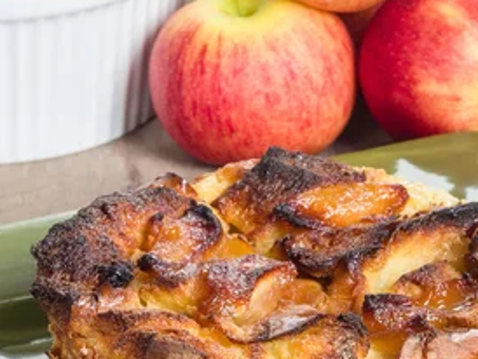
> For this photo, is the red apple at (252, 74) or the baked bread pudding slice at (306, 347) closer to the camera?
baked bread pudding slice
